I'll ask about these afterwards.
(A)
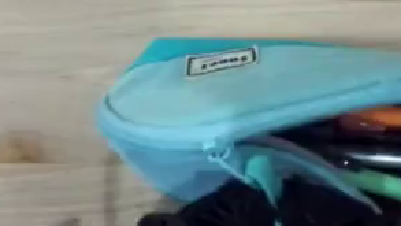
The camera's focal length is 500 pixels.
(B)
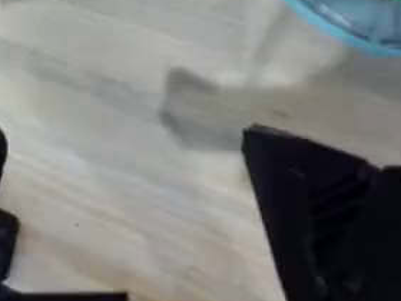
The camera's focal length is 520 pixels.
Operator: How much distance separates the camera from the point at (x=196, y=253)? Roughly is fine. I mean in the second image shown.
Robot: 426 millimetres
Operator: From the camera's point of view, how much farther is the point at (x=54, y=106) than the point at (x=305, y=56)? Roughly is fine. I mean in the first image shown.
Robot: 71 millimetres
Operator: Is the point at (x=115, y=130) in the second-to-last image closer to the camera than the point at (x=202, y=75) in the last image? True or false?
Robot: True
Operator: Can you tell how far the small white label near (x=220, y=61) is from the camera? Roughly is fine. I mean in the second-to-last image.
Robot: 233 millimetres
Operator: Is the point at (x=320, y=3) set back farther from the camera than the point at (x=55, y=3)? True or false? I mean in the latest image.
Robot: False
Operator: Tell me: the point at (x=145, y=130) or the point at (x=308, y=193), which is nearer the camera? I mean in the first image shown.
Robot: The point at (x=308, y=193)
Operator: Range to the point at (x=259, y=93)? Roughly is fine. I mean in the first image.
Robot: 206 millimetres
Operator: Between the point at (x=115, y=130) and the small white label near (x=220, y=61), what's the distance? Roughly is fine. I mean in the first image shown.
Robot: 57 millimetres
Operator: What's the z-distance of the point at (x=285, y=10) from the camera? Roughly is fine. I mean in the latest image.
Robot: 362 millimetres
